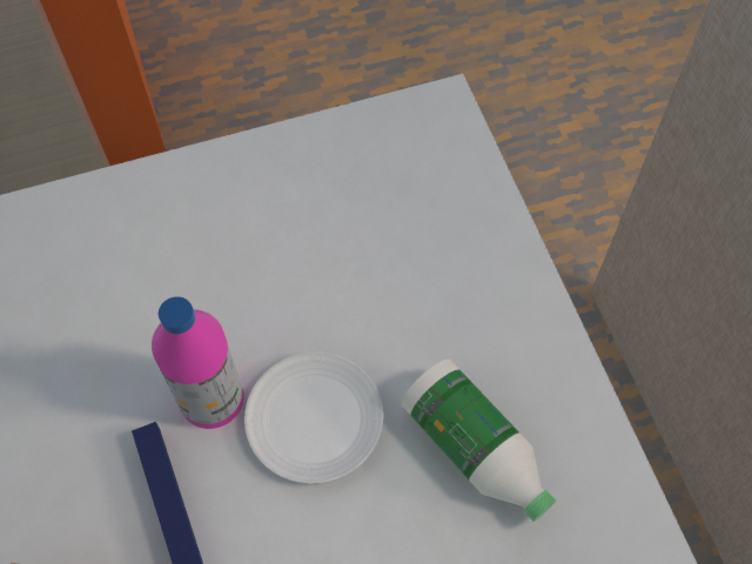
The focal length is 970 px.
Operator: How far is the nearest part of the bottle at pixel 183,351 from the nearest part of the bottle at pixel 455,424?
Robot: roughly 16.5 cm
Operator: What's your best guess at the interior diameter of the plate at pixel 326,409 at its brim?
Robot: roughly 13.8 cm
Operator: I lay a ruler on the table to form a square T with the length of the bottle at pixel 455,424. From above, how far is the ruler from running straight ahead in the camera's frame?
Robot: roughly 50 deg
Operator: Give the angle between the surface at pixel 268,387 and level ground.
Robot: roughly 25 deg
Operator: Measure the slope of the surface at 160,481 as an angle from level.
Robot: roughly 0 deg
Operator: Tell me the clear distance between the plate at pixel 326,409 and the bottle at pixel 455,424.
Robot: roughly 2.2 cm
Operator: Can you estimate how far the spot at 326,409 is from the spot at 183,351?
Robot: roughly 20.1 cm
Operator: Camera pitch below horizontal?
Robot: roughly 62 deg
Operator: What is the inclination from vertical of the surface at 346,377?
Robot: roughly 68 deg
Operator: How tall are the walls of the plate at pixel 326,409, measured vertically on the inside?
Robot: roughly 1.0 cm
